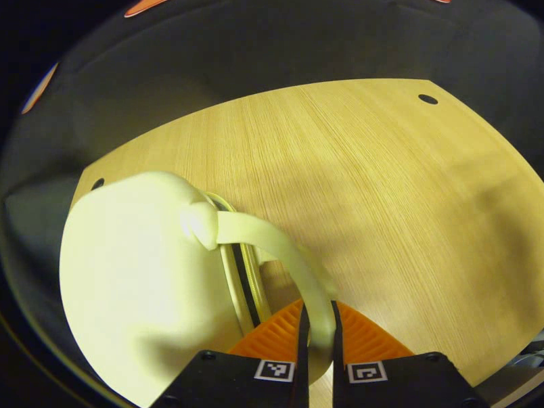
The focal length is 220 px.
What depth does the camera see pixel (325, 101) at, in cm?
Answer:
38.8 centimeters
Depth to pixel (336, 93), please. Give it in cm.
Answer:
40.1 centimeters
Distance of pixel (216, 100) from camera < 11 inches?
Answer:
nope
